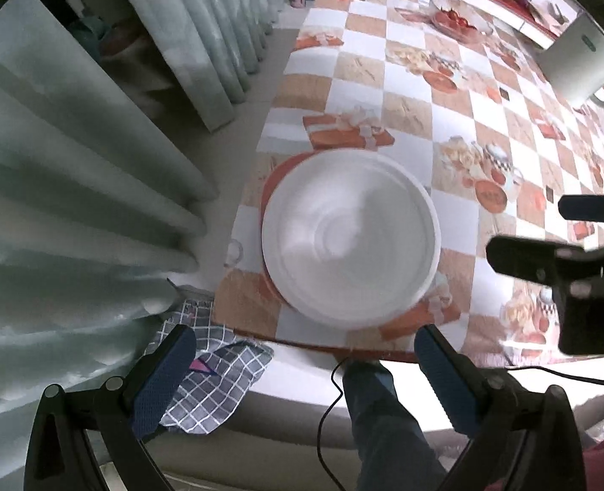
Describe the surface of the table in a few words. A brown and white checkered tablecloth with printed pictures
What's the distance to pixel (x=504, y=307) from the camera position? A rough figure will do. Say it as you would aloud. Two hundred thirteen millimetres.
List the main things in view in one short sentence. A white bowl, a table with a checkered cover, grey-green curtains, a dark checked cloth, a black cable and black gripper parts are in view.
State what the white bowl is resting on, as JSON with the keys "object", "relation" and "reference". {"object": "white bowl", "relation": "on", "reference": "table"}
